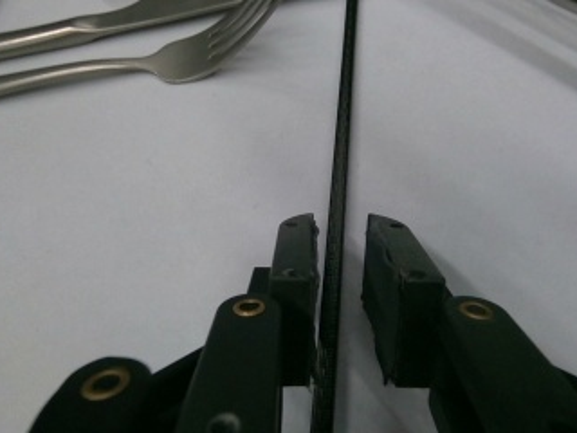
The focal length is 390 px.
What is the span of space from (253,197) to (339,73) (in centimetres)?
5.8

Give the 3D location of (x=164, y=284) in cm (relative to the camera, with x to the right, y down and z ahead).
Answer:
(-3.8, 2.1, 12.2)

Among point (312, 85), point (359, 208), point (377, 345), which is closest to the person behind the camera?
point (377, 345)

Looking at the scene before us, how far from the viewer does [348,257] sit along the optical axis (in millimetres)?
100

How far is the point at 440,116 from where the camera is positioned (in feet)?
0.432

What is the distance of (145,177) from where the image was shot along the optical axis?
13.8 cm

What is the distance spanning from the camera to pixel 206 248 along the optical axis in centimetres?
12.4

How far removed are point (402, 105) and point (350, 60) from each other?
2.8cm

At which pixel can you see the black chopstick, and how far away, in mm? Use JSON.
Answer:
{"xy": [336, 181], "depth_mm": 126}

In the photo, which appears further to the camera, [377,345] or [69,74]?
[69,74]

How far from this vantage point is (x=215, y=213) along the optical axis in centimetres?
12.9

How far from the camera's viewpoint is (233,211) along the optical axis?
12.8cm

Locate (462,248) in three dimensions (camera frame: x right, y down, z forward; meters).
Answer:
(0.051, 0.009, 0.113)

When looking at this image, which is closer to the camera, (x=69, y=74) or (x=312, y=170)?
(x=312, y=170)

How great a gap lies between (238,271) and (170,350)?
1.15 inches

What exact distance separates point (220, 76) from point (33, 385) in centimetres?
11.9

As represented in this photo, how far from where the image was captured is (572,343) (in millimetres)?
98

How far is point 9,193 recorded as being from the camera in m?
0.144
